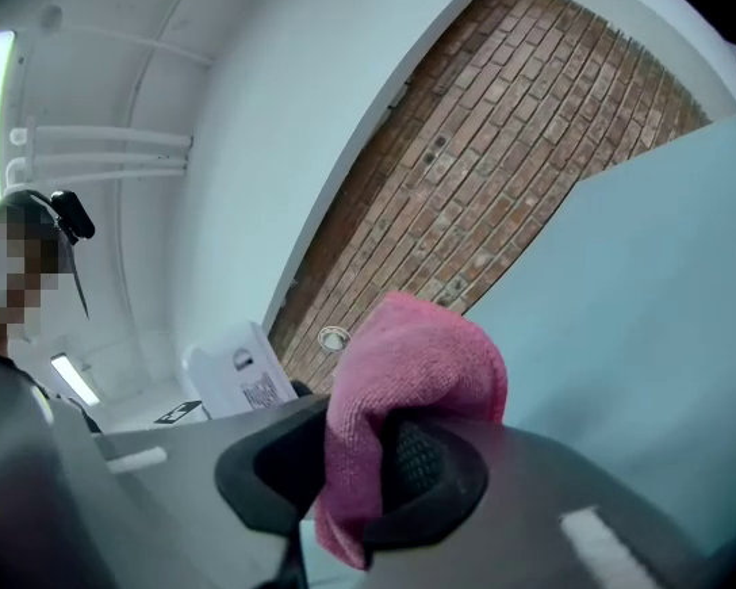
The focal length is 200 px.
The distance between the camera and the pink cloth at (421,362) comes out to 8.9 cm.
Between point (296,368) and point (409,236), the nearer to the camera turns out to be point (409,236).
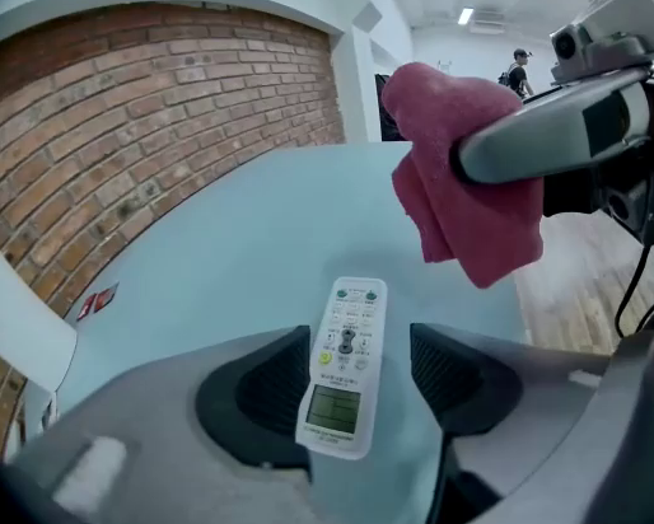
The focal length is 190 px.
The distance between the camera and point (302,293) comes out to 20.0 cm.
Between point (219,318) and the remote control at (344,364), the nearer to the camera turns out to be the remote control at (344,364).
